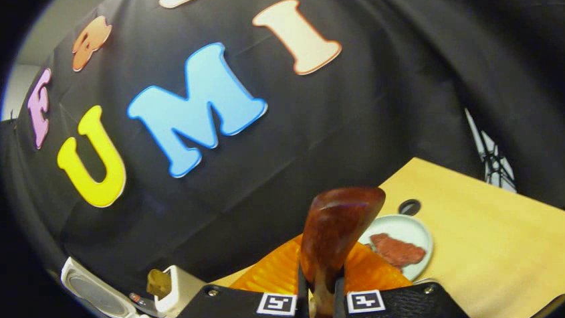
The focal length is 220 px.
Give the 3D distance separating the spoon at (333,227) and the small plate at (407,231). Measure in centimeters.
35.6
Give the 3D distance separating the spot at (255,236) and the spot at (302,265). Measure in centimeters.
56.9
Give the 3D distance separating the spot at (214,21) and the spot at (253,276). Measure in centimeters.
70.6
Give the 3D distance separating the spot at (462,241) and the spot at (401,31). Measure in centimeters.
68.3
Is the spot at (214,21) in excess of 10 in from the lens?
yes
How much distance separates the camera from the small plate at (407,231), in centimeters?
33.4
